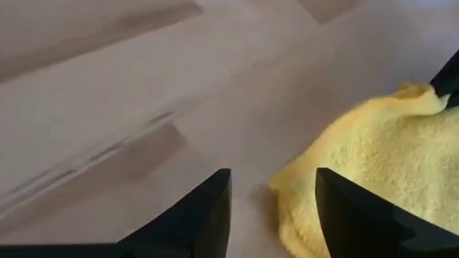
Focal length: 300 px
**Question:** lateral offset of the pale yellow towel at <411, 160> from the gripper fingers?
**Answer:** 76 mm right.

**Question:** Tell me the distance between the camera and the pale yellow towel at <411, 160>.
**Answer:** 157 mm.

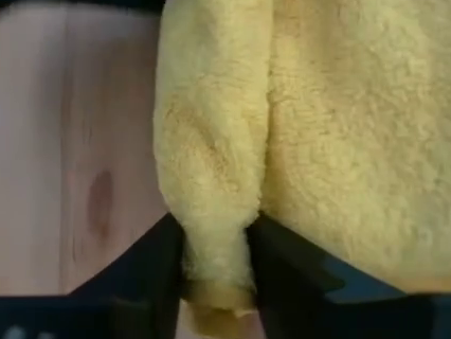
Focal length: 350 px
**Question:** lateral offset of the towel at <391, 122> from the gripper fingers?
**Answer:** 43 mm right.

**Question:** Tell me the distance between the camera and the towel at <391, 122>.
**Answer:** 88 mm.

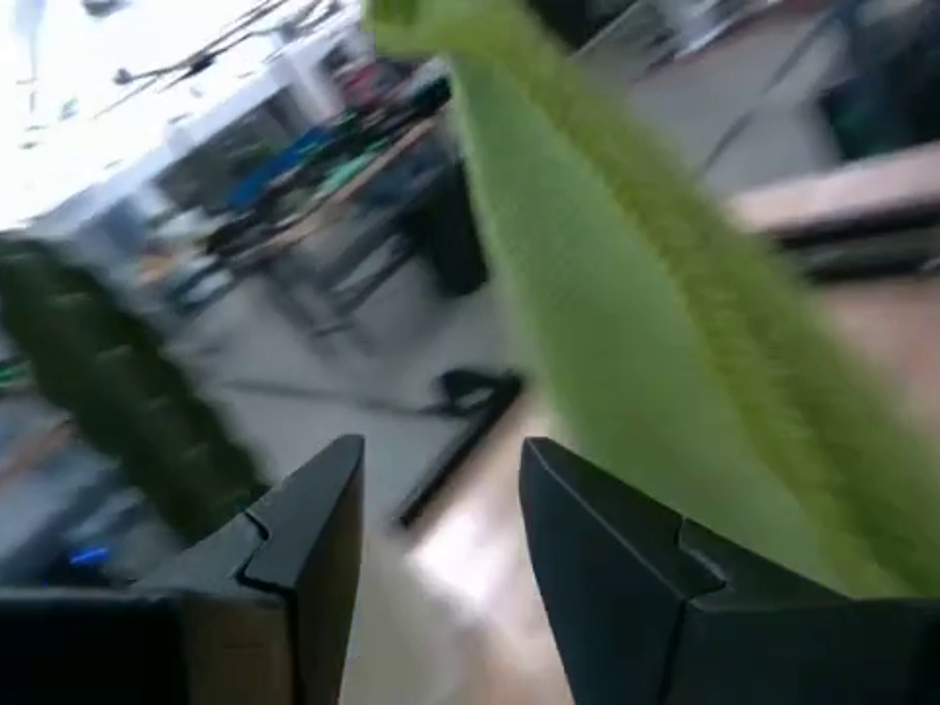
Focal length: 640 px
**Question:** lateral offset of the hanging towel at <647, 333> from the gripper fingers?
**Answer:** 37 mm right.

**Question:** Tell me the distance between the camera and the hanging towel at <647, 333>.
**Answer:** 119 mm.

